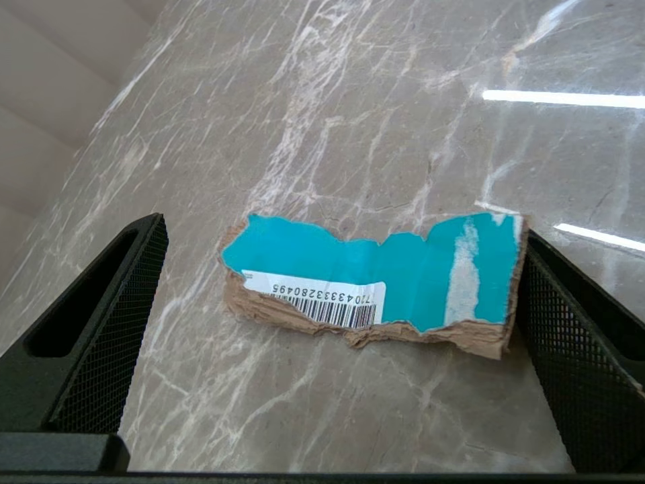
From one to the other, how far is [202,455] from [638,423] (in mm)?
162

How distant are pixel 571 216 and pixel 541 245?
34 millimetres

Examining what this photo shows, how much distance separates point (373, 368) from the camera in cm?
15.3

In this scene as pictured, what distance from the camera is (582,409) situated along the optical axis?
0.289 ft

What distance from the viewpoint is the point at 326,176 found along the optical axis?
21.2 centimetres

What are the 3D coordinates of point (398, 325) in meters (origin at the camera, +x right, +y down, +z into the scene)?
(0.024, 0.027, 0.141)

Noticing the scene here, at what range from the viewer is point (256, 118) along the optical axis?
272mm

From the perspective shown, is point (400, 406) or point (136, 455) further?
point (136, 455)

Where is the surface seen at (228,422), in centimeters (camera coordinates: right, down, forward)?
(-4.0, 7.6, 18.1)

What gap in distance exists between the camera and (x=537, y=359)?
105mm

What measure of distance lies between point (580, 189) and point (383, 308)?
0.234 feet

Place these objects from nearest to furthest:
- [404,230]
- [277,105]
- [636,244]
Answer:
[636,244], [404,230], [277,105]

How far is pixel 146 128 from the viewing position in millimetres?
379

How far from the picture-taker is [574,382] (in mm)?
90

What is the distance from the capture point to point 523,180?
153 mm

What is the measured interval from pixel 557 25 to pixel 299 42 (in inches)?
6.25

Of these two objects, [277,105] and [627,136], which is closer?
[627,136]
